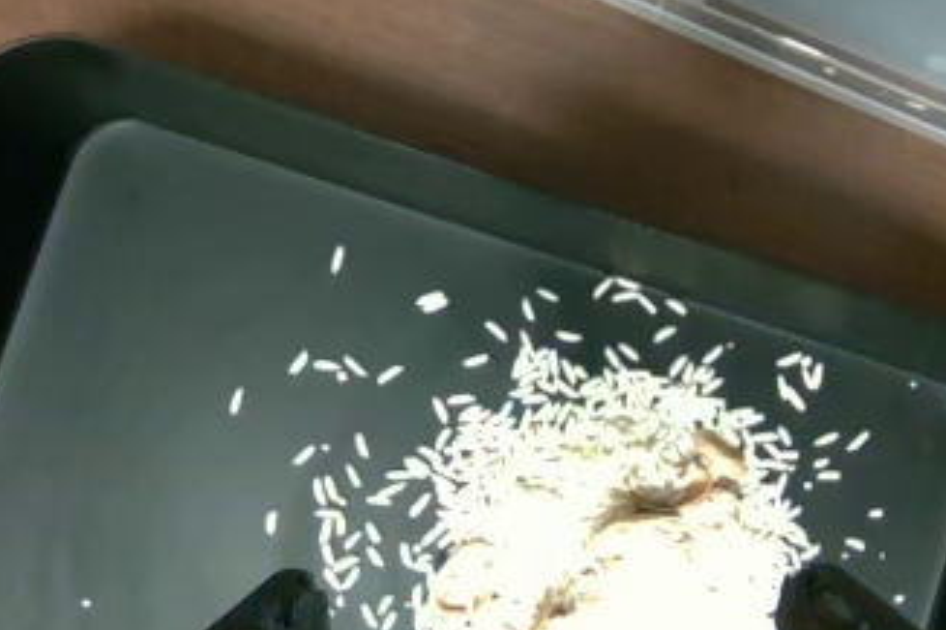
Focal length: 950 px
What is the distance that the fingertips are from the black tray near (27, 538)? Give it in m. Number only.
0.193
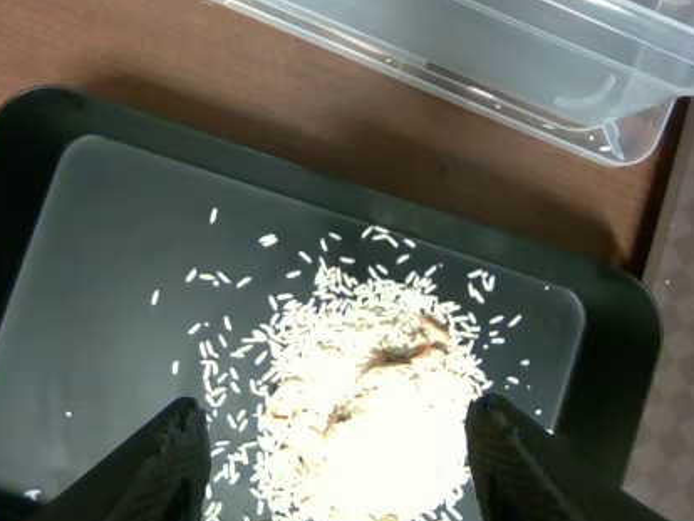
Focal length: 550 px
What is the distance that the fingertips are from the black tray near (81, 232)? Give it in m. Number only.
0.184
